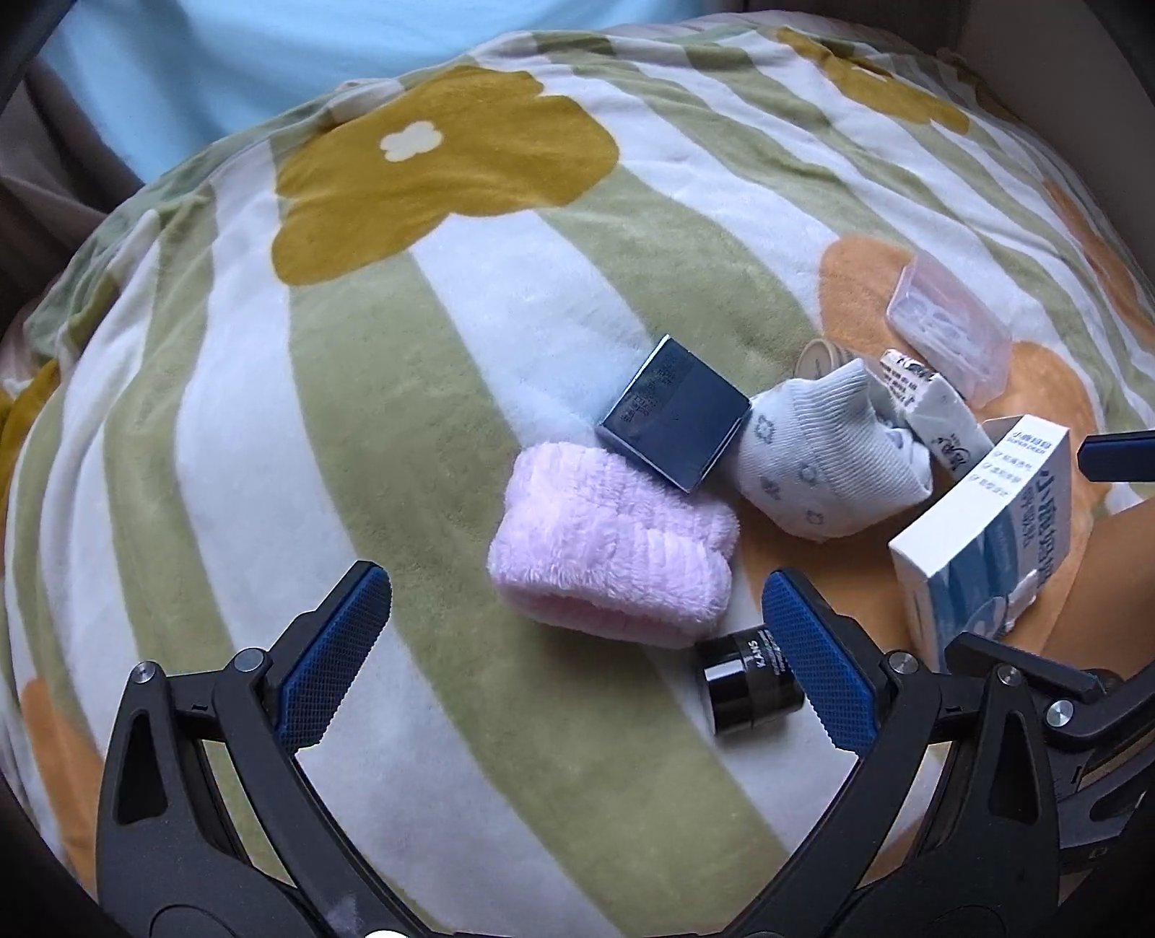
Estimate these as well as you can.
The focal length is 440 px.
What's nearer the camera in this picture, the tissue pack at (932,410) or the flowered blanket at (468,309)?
The tissue pack.
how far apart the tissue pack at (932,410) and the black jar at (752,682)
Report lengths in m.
0.112 metres.
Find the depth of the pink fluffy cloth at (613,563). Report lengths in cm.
11.9 centimetres.
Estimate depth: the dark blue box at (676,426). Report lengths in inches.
5.5 inches.
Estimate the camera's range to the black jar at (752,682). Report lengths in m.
0.117 metres.
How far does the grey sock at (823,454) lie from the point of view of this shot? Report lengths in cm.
12.5 centimetres.
